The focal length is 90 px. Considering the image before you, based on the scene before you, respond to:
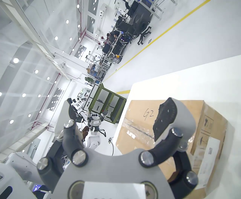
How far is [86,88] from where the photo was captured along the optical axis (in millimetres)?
6178

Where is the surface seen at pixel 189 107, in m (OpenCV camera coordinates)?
(0.167, 0.029, 0.202)

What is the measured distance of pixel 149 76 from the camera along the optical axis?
1958mm

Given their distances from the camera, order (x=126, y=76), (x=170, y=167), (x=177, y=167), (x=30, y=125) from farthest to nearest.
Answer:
(x=30, y=125) → (x=126, y=76) → (x=170, y=167) → (x=177, y=167)

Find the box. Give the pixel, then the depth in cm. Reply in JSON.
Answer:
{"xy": [135, 130], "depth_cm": 34.5}

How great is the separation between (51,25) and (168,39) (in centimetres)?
455.4

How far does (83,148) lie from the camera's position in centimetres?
6.7

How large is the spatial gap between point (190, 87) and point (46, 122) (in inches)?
294.87

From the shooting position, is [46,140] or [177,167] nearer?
[177,167]

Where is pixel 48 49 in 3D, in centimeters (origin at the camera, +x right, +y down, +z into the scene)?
(-324.0, -213.5, 401.4)

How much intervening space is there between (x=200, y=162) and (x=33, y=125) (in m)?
7.888

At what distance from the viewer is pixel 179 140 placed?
0.062 meters

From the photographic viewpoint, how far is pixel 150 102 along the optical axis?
335mm

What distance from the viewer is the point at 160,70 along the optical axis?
1715 millimetres

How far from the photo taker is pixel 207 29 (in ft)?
3.671

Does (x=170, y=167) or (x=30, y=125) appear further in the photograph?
(x=30, y=125)

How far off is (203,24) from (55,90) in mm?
7476

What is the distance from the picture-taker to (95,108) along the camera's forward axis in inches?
89.16
